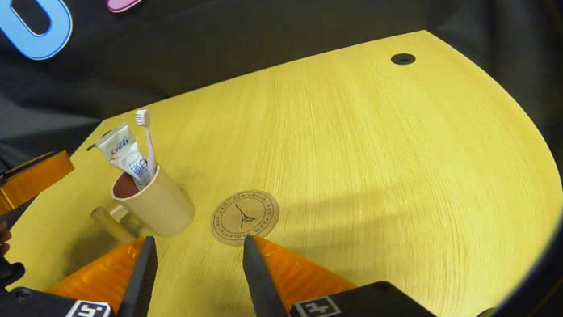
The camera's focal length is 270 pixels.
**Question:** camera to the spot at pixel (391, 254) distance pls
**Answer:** It's about 21.6 cm away.

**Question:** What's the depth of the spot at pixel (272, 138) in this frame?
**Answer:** 40.7 cm or so.

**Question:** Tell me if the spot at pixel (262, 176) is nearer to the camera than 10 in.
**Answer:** no

